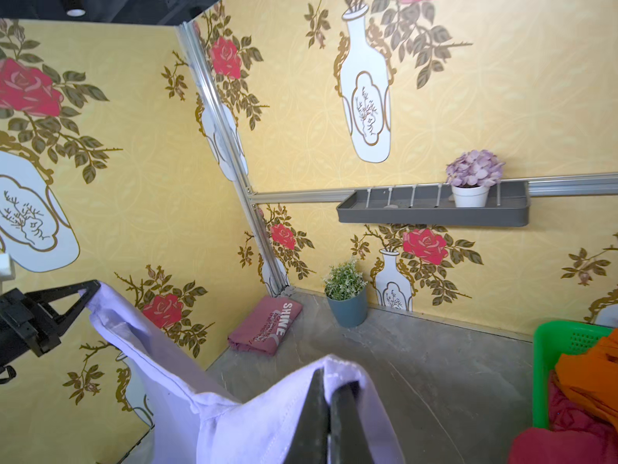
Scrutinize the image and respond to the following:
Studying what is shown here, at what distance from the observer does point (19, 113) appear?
0.538m

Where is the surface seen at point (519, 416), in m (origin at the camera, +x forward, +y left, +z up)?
(0.526, -0.442, -0.360)

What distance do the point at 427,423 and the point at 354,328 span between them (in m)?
0.326

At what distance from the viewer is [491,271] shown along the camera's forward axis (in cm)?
65.6

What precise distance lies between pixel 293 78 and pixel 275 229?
492mm

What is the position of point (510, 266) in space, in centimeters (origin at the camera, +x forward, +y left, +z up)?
(62.4, -50.0, -8.1)

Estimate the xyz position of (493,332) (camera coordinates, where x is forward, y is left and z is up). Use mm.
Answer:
(712, -520, -265)

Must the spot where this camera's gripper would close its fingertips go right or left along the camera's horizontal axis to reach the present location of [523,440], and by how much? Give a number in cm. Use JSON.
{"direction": "right", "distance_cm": 34.1}

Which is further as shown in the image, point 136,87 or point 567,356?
point 136,87

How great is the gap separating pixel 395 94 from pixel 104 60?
27.31 inches

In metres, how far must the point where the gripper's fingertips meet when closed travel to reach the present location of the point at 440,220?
0.516

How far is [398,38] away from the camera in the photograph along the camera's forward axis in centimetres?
55.2

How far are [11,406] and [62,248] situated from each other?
11.78 inches

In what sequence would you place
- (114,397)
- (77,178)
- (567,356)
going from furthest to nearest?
(114,397) → (77,178) → (567,356)

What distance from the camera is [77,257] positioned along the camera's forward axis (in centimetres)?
61.9

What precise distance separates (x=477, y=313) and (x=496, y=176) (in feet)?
1.423

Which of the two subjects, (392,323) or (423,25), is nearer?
(423,25)

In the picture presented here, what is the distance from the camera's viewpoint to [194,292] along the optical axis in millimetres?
838

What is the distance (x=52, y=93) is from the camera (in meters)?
0.572

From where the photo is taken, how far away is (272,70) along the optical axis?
0.725 meters

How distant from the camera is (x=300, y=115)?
0.739m

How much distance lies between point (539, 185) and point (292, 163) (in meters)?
0.615

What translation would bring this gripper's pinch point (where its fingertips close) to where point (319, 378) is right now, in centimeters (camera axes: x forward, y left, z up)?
(-0.9, 0.1, 0.6)

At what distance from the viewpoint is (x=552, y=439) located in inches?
15.78

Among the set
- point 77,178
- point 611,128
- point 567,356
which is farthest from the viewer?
point 77,178

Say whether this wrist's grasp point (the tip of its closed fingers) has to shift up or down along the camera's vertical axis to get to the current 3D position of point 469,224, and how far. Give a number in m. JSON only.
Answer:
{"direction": "up", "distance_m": 0.065}

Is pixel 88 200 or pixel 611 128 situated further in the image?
pixel 88 200
